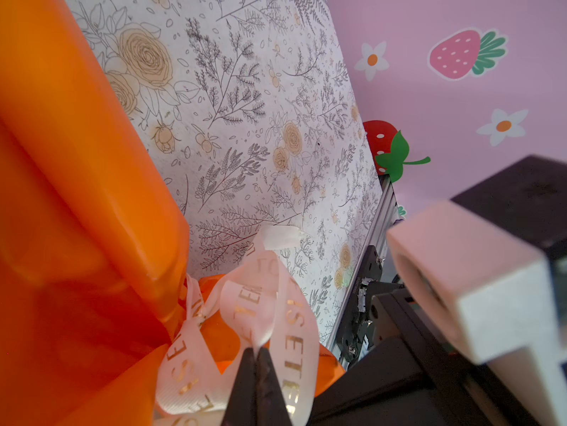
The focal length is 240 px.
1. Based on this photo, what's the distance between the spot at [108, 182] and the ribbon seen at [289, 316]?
approximately 9.5 centimeters
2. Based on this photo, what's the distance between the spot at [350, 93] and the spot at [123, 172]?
approximately 46.7 centimeters
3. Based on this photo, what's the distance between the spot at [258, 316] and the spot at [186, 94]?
approximately 18.1 centimeters
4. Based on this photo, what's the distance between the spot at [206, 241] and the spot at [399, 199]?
approximately 57.7 centimeters
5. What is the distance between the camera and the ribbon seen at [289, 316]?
approximately 11.5 centimeters
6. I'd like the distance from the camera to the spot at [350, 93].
approximately 47.1 centimeters
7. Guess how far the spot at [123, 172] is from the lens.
approximately 8.8 centimeters
